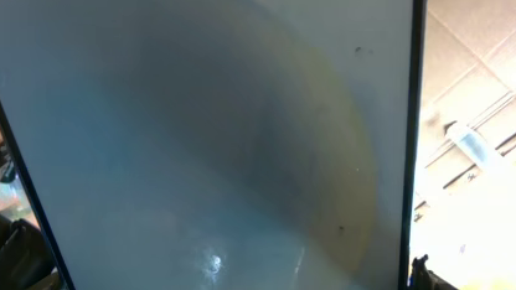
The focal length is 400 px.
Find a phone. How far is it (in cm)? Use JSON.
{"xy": [195, 56], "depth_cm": 6.7}
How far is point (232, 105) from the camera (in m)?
0.070
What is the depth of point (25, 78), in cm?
6.9
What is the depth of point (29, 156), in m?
0.074
